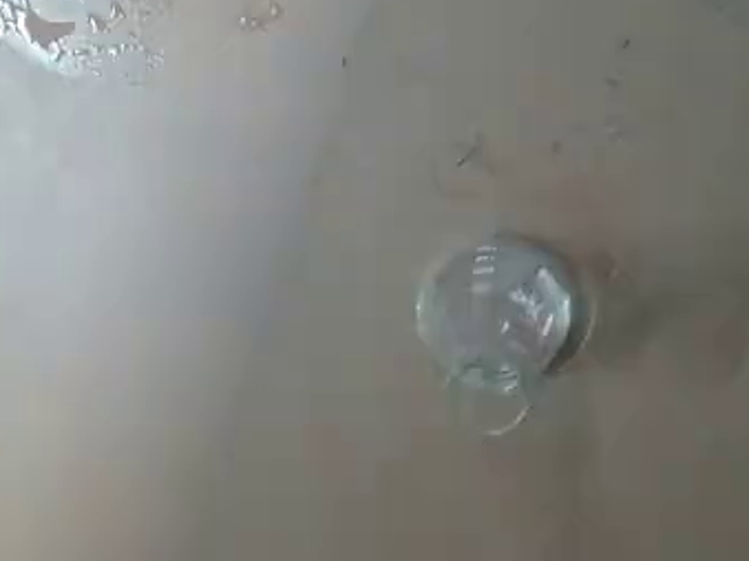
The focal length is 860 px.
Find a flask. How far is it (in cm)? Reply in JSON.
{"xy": [502, 314], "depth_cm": 48.7}
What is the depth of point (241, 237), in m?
0.51
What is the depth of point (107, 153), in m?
0.51
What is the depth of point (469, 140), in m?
0.47
